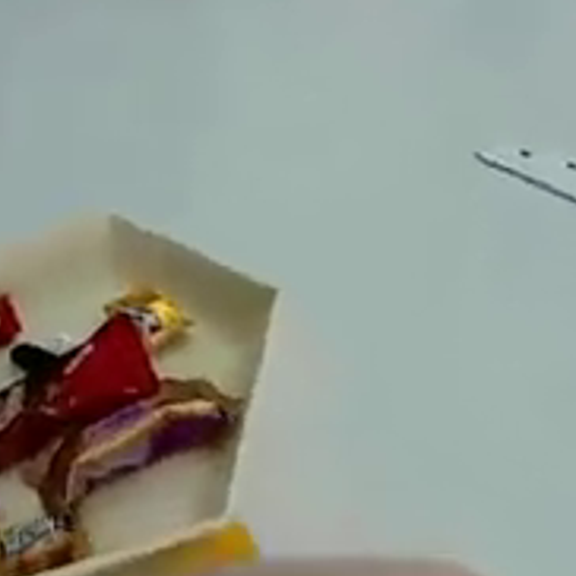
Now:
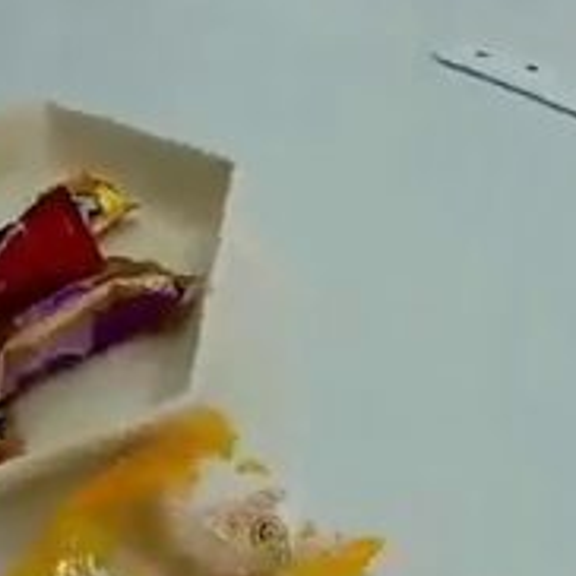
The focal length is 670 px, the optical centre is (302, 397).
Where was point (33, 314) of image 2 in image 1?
[99, 430]
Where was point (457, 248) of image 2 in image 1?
[477, 367]
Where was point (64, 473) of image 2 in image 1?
[124, 569]
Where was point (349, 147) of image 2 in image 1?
[389, 259]
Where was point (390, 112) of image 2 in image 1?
[431, 220]
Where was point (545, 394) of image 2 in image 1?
[539, 511]
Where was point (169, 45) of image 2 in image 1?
[230, 141]
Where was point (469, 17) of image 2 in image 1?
[517, 106]
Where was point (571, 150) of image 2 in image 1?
out of view
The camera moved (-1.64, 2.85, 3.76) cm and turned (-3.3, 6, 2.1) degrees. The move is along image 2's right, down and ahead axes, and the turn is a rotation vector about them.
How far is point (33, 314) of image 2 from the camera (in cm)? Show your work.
In image 1: (99, 430)
Lens distortion: too large to triangulate
Depth by eye: about 20.0 cm
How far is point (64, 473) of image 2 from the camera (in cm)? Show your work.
In image 1: (124, 569)
Lens distortion: too large to triangulate
Depth by eye: about 18.6 cm
